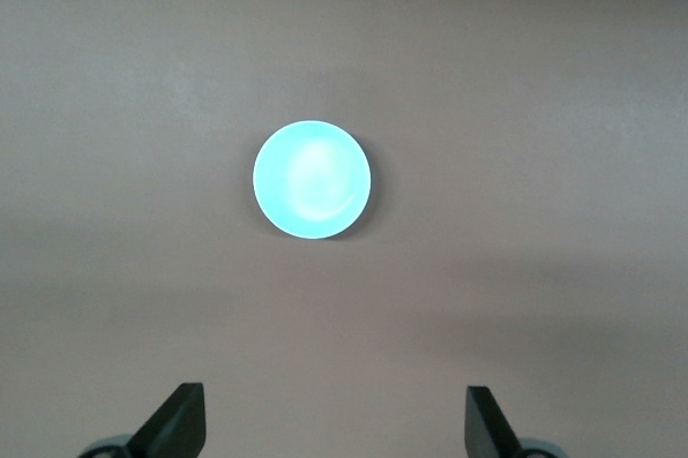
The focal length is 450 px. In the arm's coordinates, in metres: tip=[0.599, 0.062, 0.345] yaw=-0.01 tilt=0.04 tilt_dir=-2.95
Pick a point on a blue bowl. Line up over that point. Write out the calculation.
Blue bowl: pixel (312, 178)
Spot straight below the gripper: (367, 249)
Offset right in the image ~ -0.059 m
Offset up in the image ~ 0.080 m
Image right, in the arm's axes = (cos(yaw), sin(yaw)) = (cos(-0.01), sin(-0.01)) = (1.000, -0.010)
Image up, in the arm's axes = (-sin(yaw), cos(yaw)) = (0.010, 1.000)
Move = offset right * image right + offset up * image up = -0.059 * (1.000, -0.010) + 0.080 * (0.010, 1.000) = (-0.058, 0.081) m
Goal = tip + move = (0.599, 0.062) + (-0.058, 0.081) = (0.541, 0.143) m
Distance to move = sqrt((-0.058)**2 + 0.081**2) = 0.100 m
Lined up to begin with (within 0.02 m)? 0.100 >= 0.02, so no
